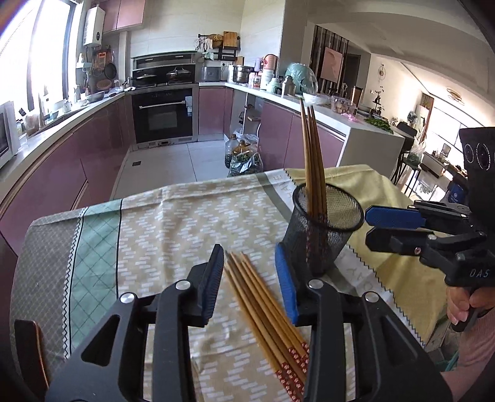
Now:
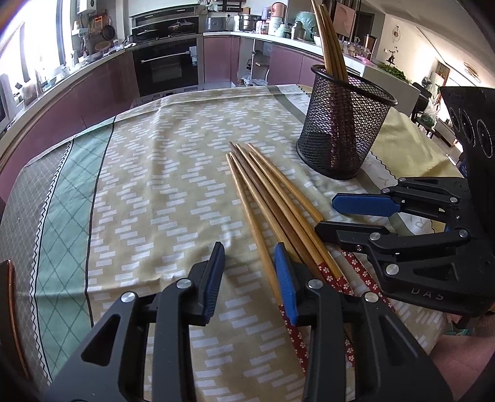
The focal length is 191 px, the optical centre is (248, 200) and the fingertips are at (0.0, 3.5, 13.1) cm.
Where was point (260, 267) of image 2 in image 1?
[249, 349]
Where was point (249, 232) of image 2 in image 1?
[242, 327]
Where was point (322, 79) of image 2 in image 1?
[298, 216]
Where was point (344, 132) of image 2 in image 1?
[317, 244]
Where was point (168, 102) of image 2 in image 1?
[169, 195]
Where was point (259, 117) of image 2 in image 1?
[249, 218]
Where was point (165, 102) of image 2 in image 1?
[166, 195]
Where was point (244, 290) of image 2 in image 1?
[239, 364]
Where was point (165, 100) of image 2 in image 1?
[166, 192]
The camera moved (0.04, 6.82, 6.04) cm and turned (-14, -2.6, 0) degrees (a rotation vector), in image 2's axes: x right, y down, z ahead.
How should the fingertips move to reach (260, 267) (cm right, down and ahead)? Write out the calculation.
Same point in image 1: (249, 349)
Lens distortion: too large to triangulate
Estimated depth ≈ 12.4 cm
Right of the camera ≈ 0.8 cm
Down from the camera ≈ 4.6 cm
From the fingertips = (right, down, depth) − fingertips = (0.8, 4.6, 12.4) − (0.0, 3.5, 13.1) = (0.8, 1.1, -0.7) cm
Between the fingers? yes
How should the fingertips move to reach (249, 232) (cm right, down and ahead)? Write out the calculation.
Same point in image 1: (242, 327)
Lens distortion: too large to triangulate
Estimated depth ≈ 14.0 cm
Right of the camera = (x − centre x) × depth / focal length = (249 − 248) × 14.0 / 191 = 0.1 cm
Down from the camera = (y − centre y) × depth / focal length = (232 − 200) × 14.0 / 191 = 2.3 cm
From the fingertips = (right, down, depth) − fingertips = (0.1, 2.3, 14.0) − (0.0, 3.5, 13.1) = (0.1, -1.2, 0.9) cm
Between the fingers? maybe
